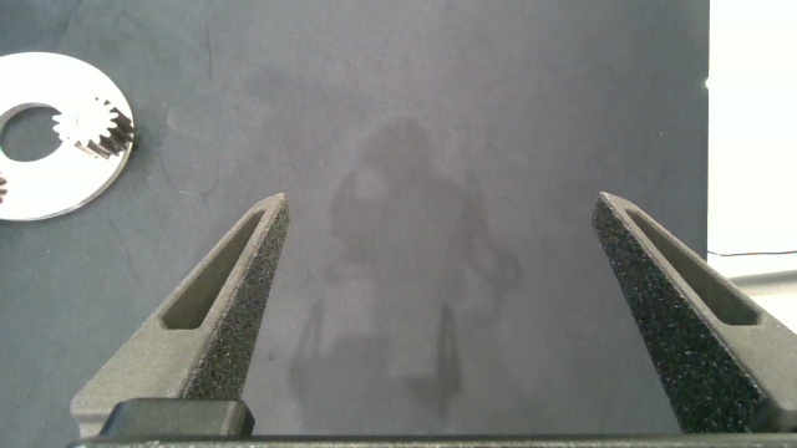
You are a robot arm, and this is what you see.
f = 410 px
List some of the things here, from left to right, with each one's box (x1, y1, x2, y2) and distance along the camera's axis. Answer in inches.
white ring plate: [0, 52, 133, 220]; 12.0 in
small white gear: [54, 98, 133, 159]; 11.5 in

